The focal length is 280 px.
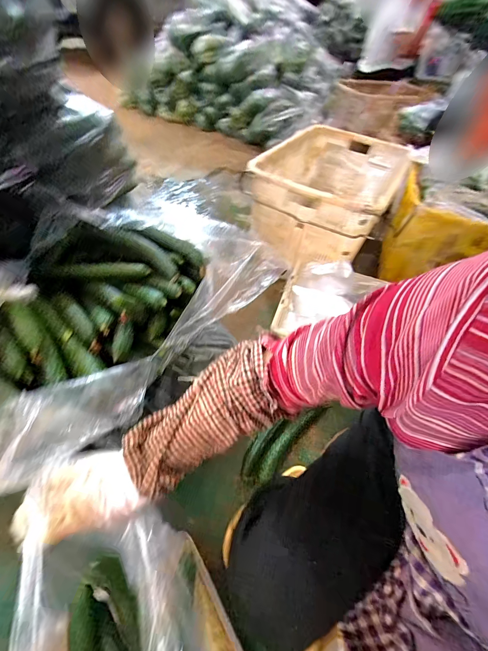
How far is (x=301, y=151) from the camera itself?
49.13 inches

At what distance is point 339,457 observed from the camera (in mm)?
392

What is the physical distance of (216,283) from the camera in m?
0.570

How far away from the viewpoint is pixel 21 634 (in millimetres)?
247

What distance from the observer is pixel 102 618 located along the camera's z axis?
423mm

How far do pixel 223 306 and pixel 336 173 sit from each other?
1130mm

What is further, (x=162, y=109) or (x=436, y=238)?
(x=162, y=109)

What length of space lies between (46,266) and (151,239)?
0.290 metres

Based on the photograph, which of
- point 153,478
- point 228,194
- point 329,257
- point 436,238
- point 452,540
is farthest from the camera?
point 228,194

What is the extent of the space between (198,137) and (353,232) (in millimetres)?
1769

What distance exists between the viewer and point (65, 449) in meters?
0.351

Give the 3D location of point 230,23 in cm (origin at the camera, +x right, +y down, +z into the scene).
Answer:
(-7.9, -171.0, 158.0)

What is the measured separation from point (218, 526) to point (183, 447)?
15.69 inches

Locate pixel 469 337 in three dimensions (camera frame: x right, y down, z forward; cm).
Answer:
(13.6, 0.8, 16.8)

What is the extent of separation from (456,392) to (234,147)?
2292mm

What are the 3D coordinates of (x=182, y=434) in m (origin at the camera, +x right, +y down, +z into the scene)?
(-0.072, 0.127, 0.326)

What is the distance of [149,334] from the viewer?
1.700ft

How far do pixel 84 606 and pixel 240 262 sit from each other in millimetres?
623

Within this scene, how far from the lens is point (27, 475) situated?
31.0 centimetres

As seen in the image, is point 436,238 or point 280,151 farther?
point 280,151

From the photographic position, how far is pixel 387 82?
6.147 feet

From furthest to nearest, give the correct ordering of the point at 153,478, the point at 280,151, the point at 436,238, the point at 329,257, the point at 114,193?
1. the point at 280,151
2. the point at 329,257
3. the point at 436,238
4. the point at 114,193
5. the point at 153,478

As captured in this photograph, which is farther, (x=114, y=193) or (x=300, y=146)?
(x=300, y=146)
